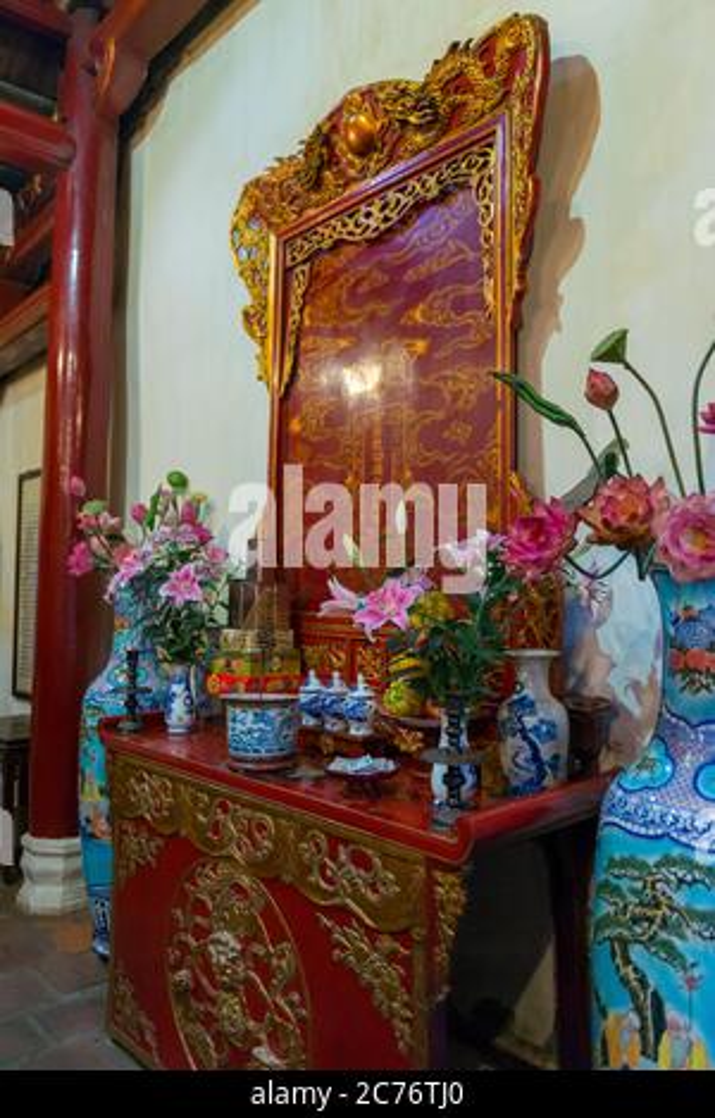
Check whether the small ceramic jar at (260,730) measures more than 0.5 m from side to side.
no
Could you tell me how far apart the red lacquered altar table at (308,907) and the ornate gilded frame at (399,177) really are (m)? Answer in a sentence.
The actual distance between the red lacquered altar table at (308,907) and the ornate gilded frame at (399,177) is close to 2.13 m.
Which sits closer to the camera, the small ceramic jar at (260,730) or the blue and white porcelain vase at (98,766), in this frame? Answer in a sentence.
From the camera's viewpoint, the closer of the small ceramic jar at (260,730) and the blue and white porcelain vase at (98,766) is the small ceramic jar.
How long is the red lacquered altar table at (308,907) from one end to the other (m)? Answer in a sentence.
Based on the photo, the length of the red lacquered altar table at (308,907) is estimated at 1.18 m.
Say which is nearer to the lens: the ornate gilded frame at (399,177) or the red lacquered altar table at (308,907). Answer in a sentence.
From the camera's viewpoint, the closer of the ornate gilded frame at (399,177) and the red lacquered altar table at (308,907) is the red lacquered altar table.
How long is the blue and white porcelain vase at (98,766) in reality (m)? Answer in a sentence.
The actual length of the blue and white porcelain vase at (98,766) is close to 1.36 m.
